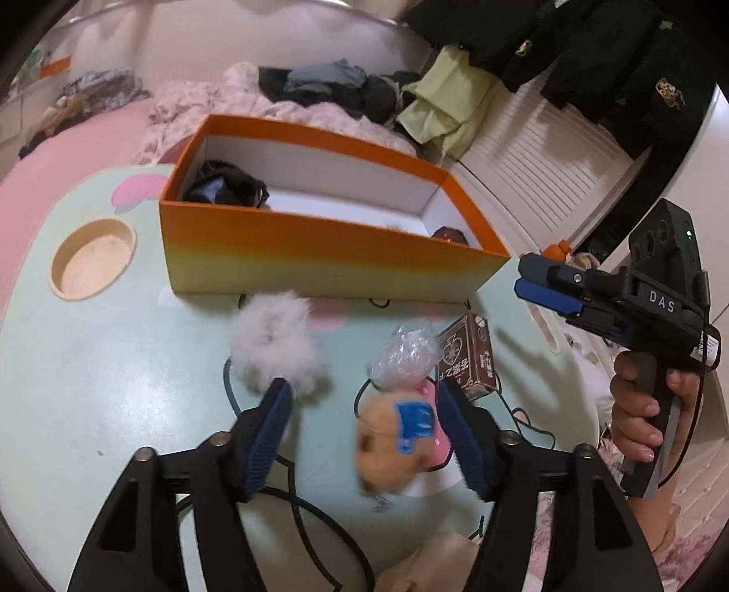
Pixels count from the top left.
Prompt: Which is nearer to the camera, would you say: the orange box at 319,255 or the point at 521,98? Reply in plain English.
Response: Between the orange box at 319,255 and the point at 521,98, the one that comes first in depth is the orange box at 319,255.

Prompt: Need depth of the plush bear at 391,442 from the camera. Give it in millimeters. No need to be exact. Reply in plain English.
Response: From the viewpoint of this photo, the plush bear at 391,442 is 120 mm away.

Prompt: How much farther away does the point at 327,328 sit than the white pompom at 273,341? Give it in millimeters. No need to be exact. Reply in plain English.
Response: Along the depth axis, the point at 327,328 lies beyond the white pompom at 273,341 by 48 mm.

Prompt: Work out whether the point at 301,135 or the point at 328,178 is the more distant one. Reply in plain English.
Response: Depth comparison of the point at 301,135 and the point at 328,178: the farther is the point at 328,178.

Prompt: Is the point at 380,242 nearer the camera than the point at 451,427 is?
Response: nope

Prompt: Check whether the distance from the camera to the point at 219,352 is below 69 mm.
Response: nope

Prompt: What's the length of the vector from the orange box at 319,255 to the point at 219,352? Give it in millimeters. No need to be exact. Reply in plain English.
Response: The 3D distance between the orange box at 319,255 and the point at 219,352 comes to 76 mm.

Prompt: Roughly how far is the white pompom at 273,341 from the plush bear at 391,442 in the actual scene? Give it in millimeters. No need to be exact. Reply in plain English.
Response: As the crow flies, the white pompom at 273,341 to the plush bear at 391,442 is 72 mm.

